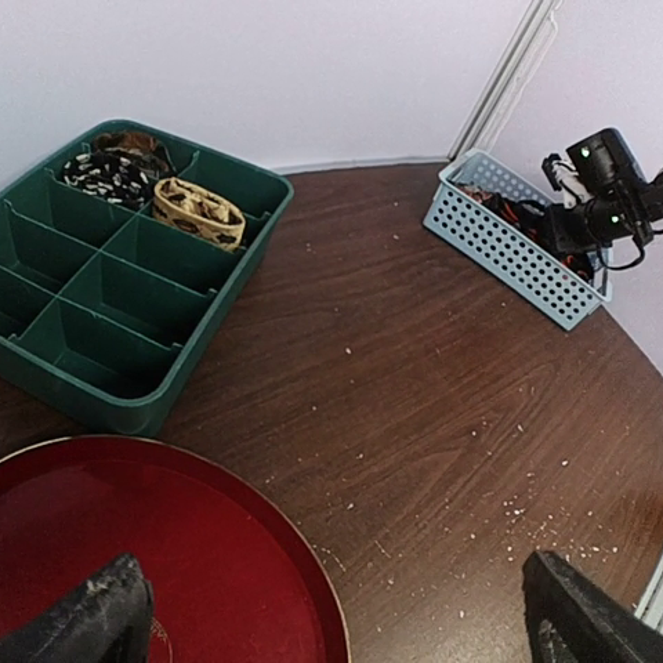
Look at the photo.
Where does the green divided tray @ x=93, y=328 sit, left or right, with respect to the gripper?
Left
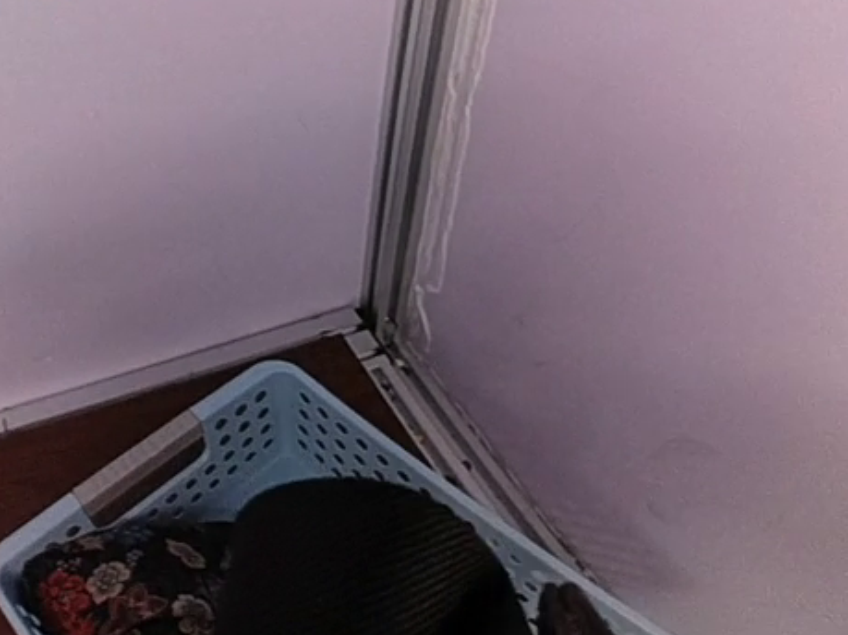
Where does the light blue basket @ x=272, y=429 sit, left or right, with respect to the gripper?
Left
